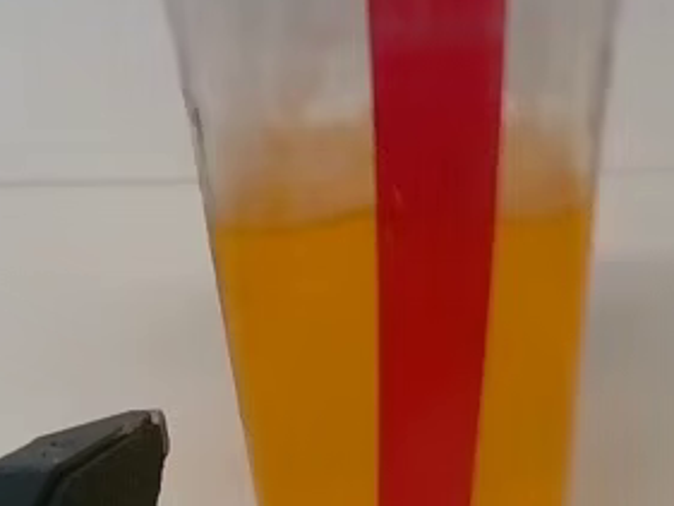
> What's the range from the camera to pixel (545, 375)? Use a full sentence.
Relative to the camera, pixel (545, 375) sits at a depth of 10.9 centimetres.
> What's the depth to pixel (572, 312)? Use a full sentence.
The camera depth at pixel (572, 312) is 10.7 centimetres.
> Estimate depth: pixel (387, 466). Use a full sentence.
The image puts pixel (387, 466) at a depth of 11.3 centimetres.
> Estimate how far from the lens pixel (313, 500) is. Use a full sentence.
Seen from the camera, pixel (313, 500) lies at a depth of 11.6 centimetres.
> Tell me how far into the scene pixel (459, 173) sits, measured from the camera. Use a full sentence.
From the look of it, pixel (459, 173) is 9.7 centimetres from the camera.
